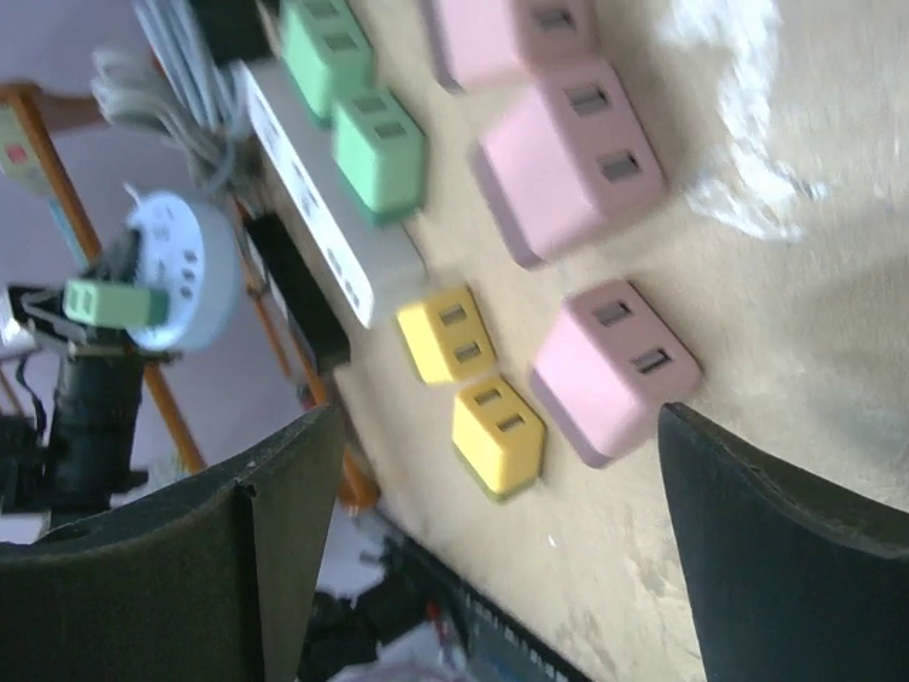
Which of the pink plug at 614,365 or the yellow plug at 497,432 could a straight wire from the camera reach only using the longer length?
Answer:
The yellow plug
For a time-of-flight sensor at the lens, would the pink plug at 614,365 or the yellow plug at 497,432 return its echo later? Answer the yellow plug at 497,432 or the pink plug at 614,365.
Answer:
The yellow plug
